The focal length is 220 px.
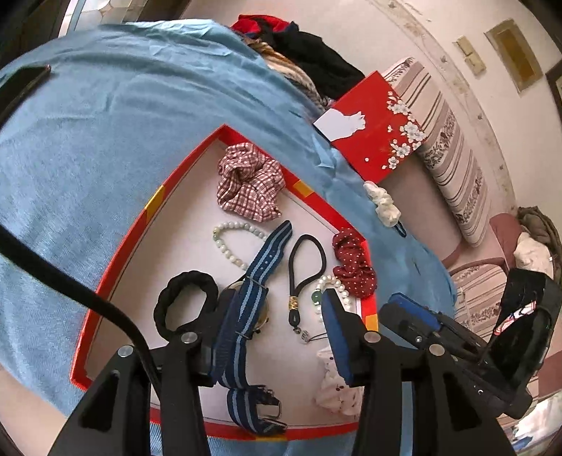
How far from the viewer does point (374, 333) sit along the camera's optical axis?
0.253 ft

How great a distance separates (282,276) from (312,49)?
72.7 centimetres

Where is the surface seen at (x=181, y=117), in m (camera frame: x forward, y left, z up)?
(0.221, 0.116, 0.131)

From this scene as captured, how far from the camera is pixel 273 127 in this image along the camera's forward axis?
343mm

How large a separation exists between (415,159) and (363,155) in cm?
23.0

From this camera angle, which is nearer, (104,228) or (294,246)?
(104,228)

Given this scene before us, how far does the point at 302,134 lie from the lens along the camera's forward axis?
1.398 ft

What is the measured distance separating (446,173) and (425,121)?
0.178 meters

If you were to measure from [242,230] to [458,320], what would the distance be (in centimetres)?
96.7

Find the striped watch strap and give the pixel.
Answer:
[243, 312]

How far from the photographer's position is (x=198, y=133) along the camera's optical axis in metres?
0.227

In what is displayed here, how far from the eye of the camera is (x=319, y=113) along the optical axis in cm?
54.9

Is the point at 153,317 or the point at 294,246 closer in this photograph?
the point at 153,317

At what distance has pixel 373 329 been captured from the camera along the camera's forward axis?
0.758ft

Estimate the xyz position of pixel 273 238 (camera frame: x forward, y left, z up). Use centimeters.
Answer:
(21.0, 0.7, -1.0)

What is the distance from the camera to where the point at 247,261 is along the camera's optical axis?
187 millimetres

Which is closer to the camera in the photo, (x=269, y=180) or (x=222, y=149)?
(x=269, y=180)

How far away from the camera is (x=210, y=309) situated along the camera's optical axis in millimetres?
136
